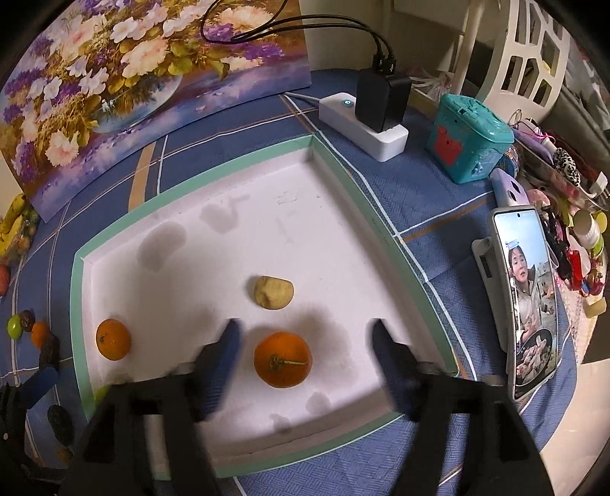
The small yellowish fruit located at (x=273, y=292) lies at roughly 14.9 cm from the camera.
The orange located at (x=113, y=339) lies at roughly 13.3 cm from the camera.
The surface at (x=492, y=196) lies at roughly 20.9 cm from the camera.
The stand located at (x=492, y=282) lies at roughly 16.4 cm from the camera.
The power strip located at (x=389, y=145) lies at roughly 21.4 cm from the camera.
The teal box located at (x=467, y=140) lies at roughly 16.9 cm from the camera.
